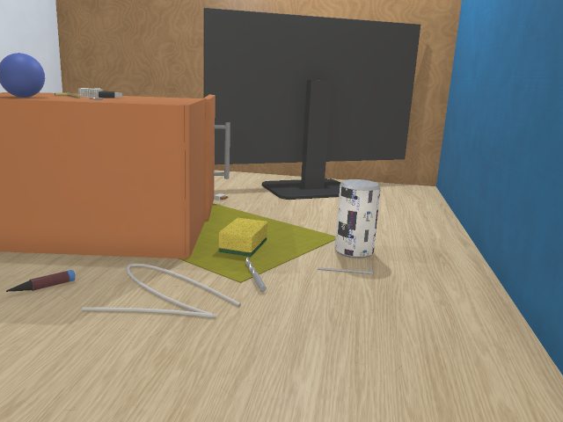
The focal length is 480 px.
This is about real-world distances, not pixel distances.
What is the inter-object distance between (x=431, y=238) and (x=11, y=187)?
736mm

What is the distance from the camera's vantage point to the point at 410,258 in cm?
82.7

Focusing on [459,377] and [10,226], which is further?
[10,226]

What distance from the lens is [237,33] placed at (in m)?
1.10

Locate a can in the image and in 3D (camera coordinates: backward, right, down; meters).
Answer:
(357, 218), at (-0.790, 0.123, 0.012)

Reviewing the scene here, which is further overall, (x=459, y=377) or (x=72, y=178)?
(x=72, y=178)

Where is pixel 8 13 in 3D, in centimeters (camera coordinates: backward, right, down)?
(-123.1, -71.5, -51.8)

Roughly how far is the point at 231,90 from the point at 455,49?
0.61m

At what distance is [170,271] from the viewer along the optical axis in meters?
0.71

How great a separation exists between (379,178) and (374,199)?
639 millimetres

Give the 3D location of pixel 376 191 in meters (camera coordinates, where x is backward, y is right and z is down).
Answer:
(-0.788, 0.154, -0.032)

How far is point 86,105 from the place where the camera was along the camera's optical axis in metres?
0.70

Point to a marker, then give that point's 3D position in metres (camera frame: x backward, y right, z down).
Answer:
(46, 281), at (-0.636, -0.317, 0.096)

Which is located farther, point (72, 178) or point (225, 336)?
point (72, 178)

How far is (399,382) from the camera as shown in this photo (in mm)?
487

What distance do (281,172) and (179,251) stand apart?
0.73 metres

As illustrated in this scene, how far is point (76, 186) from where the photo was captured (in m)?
0.73

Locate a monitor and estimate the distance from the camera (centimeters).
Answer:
(309,91), 117.8 centimeters

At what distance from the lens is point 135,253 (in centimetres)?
76.2

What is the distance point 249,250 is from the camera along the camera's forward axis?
0.79 meters
